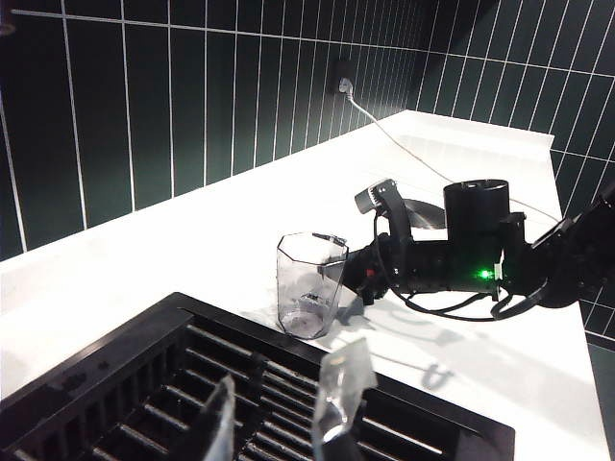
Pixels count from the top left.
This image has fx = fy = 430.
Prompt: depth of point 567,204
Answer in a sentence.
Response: Point 567,204 sits 71.1 inches from the camera.

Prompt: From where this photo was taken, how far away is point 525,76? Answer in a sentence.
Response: Measured from the camera, point 525,76 is 68.2 inches away.

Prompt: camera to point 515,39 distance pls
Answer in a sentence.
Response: In this image, the depth of point 515,39 is roughly 67.3 inches.

